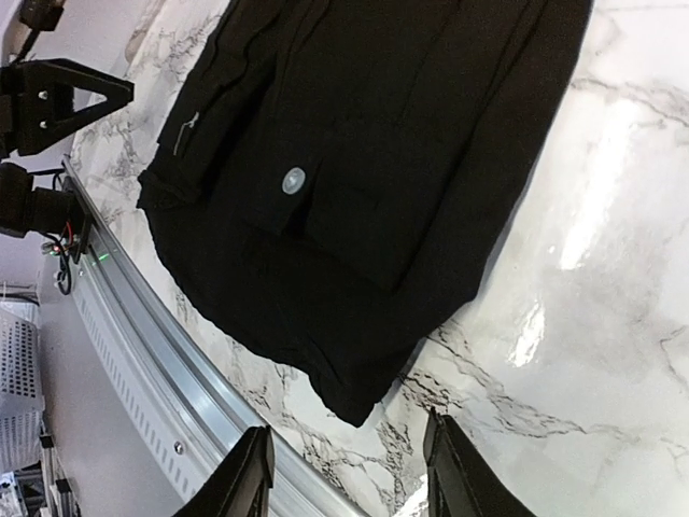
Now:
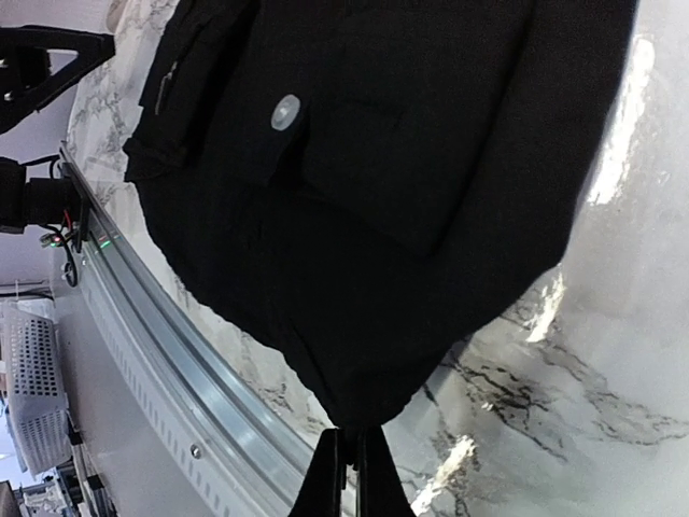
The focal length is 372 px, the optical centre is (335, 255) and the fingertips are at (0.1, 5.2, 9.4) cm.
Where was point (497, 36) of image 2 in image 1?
[444, 153]
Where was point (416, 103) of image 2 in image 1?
[389, 195]
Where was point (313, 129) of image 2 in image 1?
[316, 199]
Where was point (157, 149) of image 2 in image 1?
[174, 185]
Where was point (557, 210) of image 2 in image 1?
[473, 266]
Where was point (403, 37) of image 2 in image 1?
[384, 146]
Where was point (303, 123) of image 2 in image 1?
[307, 192]
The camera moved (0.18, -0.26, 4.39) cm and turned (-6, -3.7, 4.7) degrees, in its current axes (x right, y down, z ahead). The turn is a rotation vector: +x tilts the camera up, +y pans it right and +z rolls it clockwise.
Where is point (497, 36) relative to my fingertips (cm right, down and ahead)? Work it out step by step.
Match in image 1: (444, 153)
Lens distortion: too large to triangulate
Depth by eye ≈ 7.5 cm
Right of the camera ≈ 4.0 cm
Down from the camera ≈ -5.4 cm
Offset = (right, down, depth) - fingertips = (4.0, -5.4, 7.5) - (0.1, 5.2, 9.4) = (3.9, -10.6, -1.9) cm
If I closed now, would that point be between the fingertips? no
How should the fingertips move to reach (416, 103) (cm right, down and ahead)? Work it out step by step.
Match in image 1: (389, 195)
Lens distortion: too large to triangulate
Depth by eye ≈ 8.9 cm
Right of the camera ≈ 2.1 cm
Down from the camera ≈ -3.9 cm
Offset = (right, down, depth) - fingertips = (2.1, -3.9, 8.9) - (0.1, 5.2, 9.4) = (2.0, -9.1, -0.5) cm
If I closed now, would that point be between the fingertips? no
